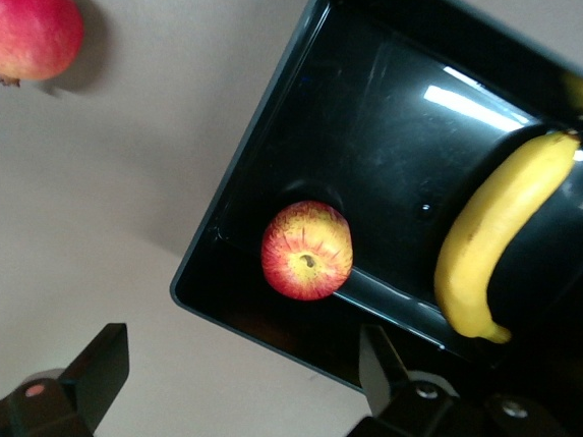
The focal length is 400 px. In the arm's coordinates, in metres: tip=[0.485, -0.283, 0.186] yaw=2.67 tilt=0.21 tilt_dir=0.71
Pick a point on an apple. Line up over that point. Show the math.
Apple: pixel (306, 252)
Where the gripper would land: (269, 227)
Error right in the image ≈ 0.028 m
Error up in the image ≈ -0.013 m
Image right, in the arm's axes = (cos(yaw), sin(yaw)) = (cos(2.67), sin(2.67)) = (-0.891, 0.454)
Image up, in the arm's axes = (-sin(yaw), cos(yaw)) = (-0.454, -0.891)
Move = error right * image right + error up * image up = 0.028 * (-0.891, 0.454) + (-0.013) * (-0.454, -0.891) = (-0.019, 0.024) m
Target = tip + move = (0.485, -0.283) + (-0.019, 0.024) = (0.466, -0.259) m
Distance to move = sqrt((-0.019)^2 + 0.024^2) = 0.031 m
Lined up to begin with (within 0.02 m)? 0.031 >= 0.02, so no
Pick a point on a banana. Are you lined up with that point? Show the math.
Banana: pixel (494, 254)
Where the gripper would land: (269, 227)
Error right in the image ≈ 0.174 m
Error up in the image ≈ -0.025 m
Image right, in the arm's axes = (cos(yaw), sin(yaw)) = (cos(2.67), sin(2.67)) = (-0.891, 0.454)
Image up, in the arm's axes = (-sin(yaw), cos(yaw)) = (-0.454, -0.891)
Move = error right * image right + error up * image up = 0.174 * (-0.891, 0.454) + (-0.025) * (-0.454, -0.891) = (-0.144, 0.101) m
Target = tip + move = (0.485, -0.283) + (-0.144, 0.101) = (0.341, -0.182) m
Distance to move = sqrt((-0.144)^2 + 0.101^2) = 0.176 m
Lined up (within 0.02 m)? 0.176 >= 0.02, so no
